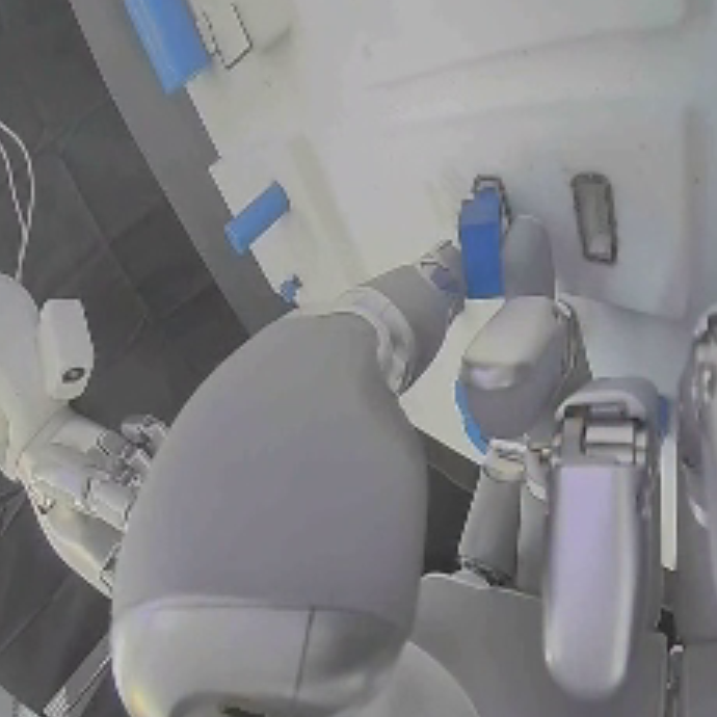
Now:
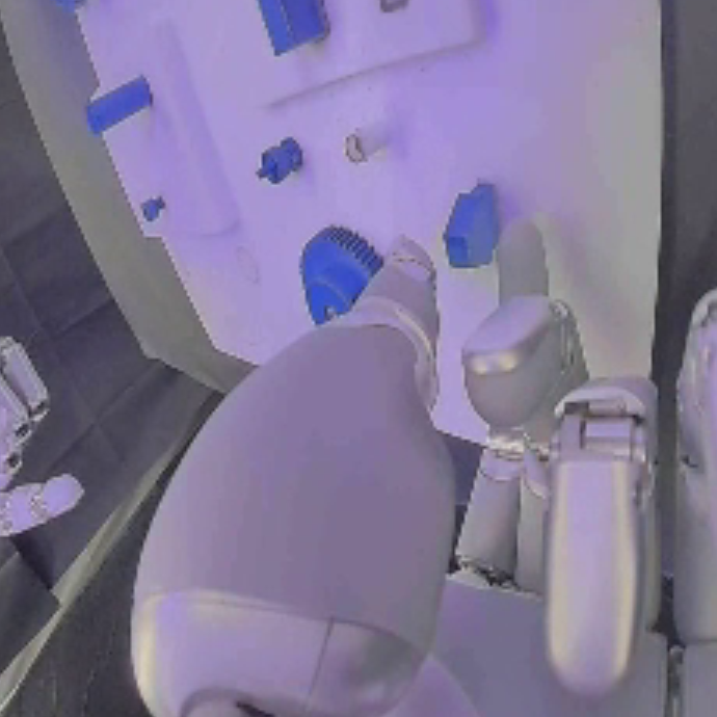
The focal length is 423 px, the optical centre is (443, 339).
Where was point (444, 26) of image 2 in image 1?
[649, 299]
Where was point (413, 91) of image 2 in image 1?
[600, 314]
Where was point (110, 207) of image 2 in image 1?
[225, 235]
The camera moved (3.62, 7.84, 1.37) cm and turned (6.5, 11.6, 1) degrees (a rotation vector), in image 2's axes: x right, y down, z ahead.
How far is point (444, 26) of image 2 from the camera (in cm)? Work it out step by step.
Match in image 1: (649, 299)
Lens distortion: too large to triangulate
Estimated depth ≈ 11.4 cm
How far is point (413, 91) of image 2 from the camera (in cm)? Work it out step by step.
Match in image 1: (600, 314)
Lens distortion: too large to triangulate
Estimated depth ≈ 13.9 cm
